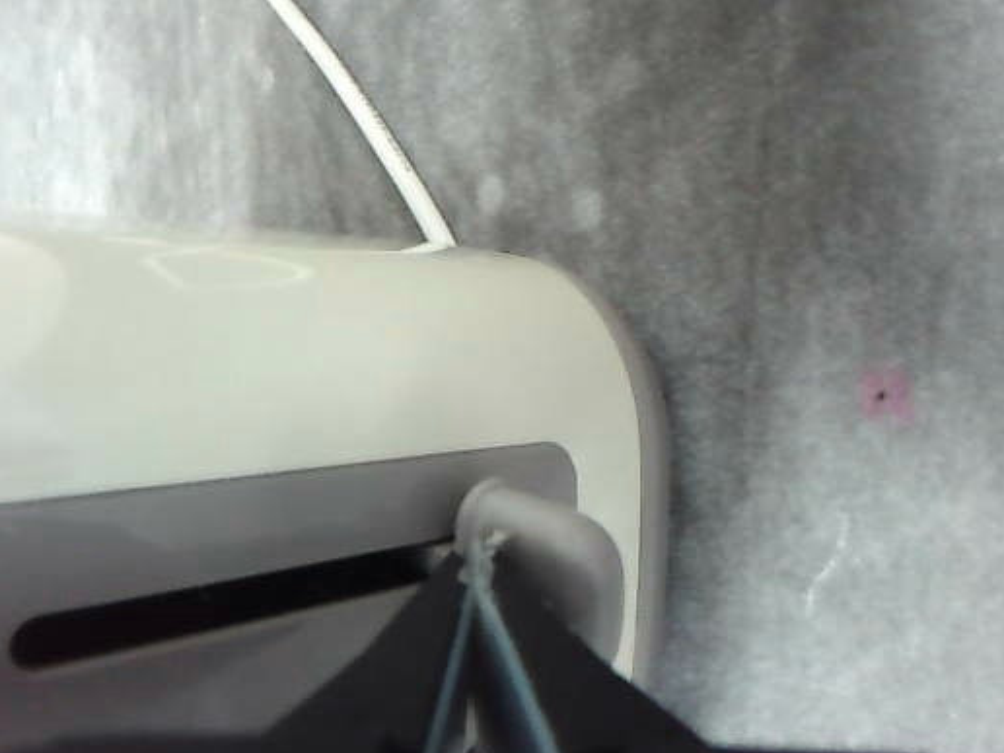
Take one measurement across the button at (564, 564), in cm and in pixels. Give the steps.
True size ≈ 3.1 cm
Edges: (467, 493), (625, 609)
Size in pixels = √((625 − 467)² + (609 − 493)²) = 196 px
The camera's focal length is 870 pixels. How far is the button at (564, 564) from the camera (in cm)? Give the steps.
Depth = focal length × true size ÷ size in pixels = 870 × 3.1 ÷ 196 = 13.8 cm
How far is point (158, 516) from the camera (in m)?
0.109
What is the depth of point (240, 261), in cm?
13.3
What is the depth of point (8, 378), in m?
0.103
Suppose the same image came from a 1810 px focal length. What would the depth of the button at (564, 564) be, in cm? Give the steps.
Depth = focal length × true size ÷ size in pixels = 1810 × 3.1 ÷ 196 = 28.6 cm
